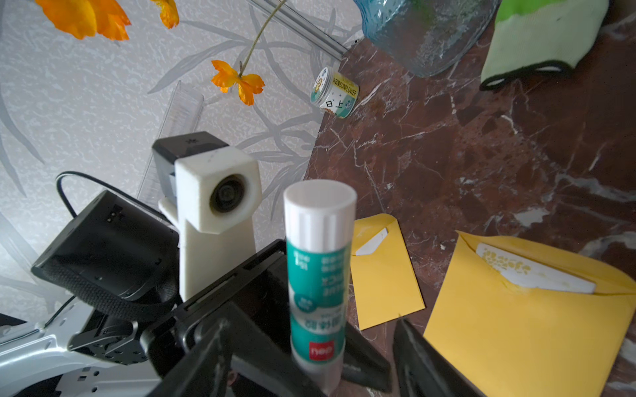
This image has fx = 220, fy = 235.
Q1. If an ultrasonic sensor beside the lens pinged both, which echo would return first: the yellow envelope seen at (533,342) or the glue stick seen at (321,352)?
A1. the glue stick

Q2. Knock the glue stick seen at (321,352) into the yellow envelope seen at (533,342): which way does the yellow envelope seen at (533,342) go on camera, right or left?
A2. right

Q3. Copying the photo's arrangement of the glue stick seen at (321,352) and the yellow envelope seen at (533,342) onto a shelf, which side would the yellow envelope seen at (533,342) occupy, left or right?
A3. right

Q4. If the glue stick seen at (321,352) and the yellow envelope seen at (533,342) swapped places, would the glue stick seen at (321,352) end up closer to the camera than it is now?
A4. no

